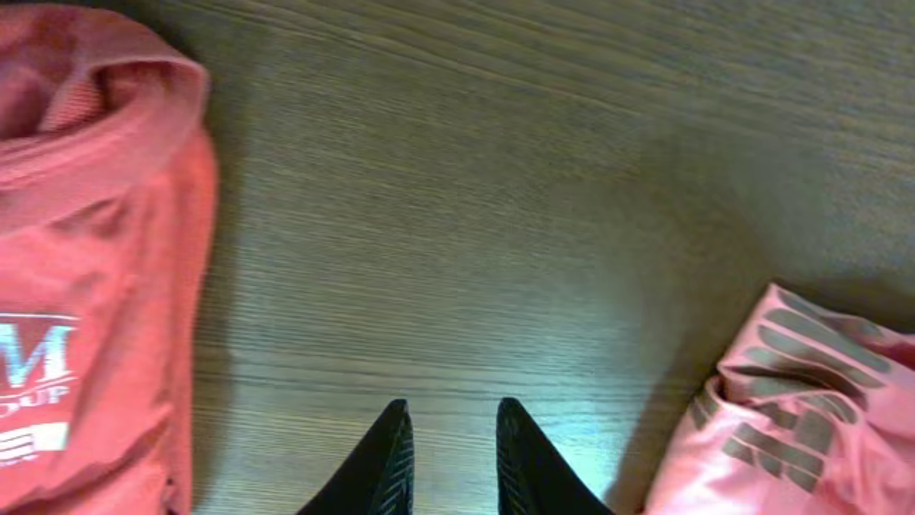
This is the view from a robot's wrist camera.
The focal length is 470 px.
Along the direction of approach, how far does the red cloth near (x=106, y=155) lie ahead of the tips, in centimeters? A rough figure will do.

approx. 8 cm

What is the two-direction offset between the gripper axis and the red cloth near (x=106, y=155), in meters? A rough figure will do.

0.12 m left, 0.04 m up

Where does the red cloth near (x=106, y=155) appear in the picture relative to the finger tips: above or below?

above

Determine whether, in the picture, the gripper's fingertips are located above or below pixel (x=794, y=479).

above

